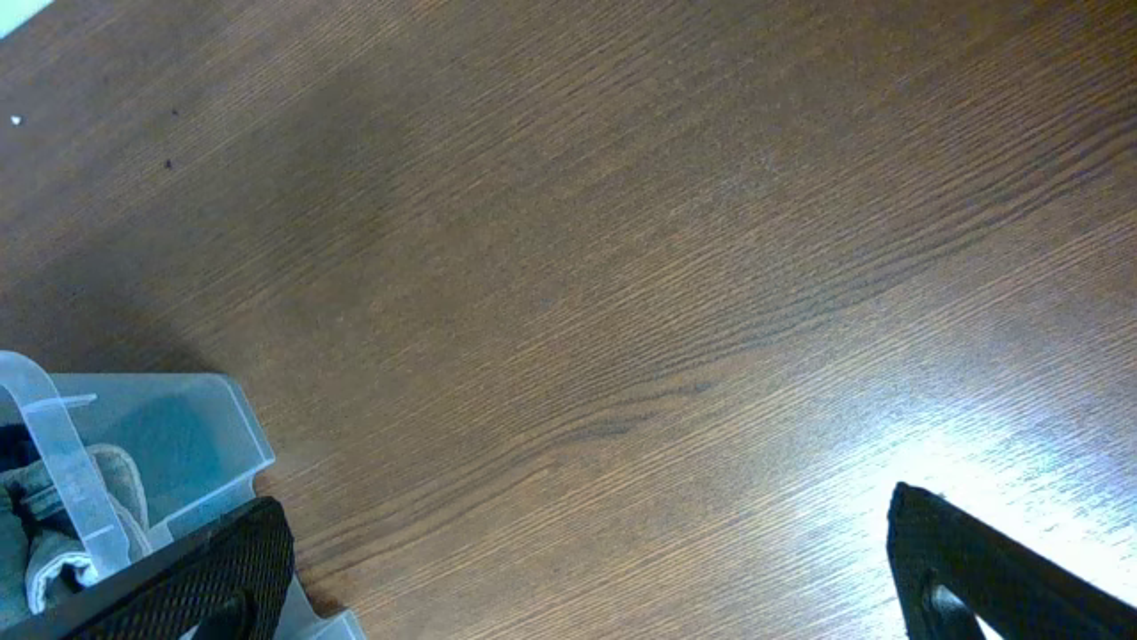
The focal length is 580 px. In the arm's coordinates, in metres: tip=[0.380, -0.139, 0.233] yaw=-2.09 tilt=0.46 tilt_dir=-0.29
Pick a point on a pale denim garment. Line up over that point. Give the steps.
Pale denim garment: at (45, 566)
Spot straight below the gripper: (611, 385)
Offset right in the picture ≈ -0.232 m
Offset up in the picture ≈ -0.070 m
Picture right, in the arm's axes = (cos(yaw), sin(yaw)) = (cos(-2.09), sin(-2.09)) = (-0.496, -0.868)
Picture up, in the arm's axes = (-sin(yaw), cos(yaw)) = (0.868, -0.496)
Move = offset right × picture right + offset up × picture up = -0.232 × (-0.496, -0.868) + (-0.070) × (0.868, -0.496) = (0.054, 0.236) m
Target = tip + move = (0.380, -0.139) + (0.054, 0.236) = (0.434, 0.097) m
Distance to move = √(0.054² + 0.236²) = 0.242 m
Lined up before moving (within 0.02 m)? 0.242 ≥ 0.02, so no
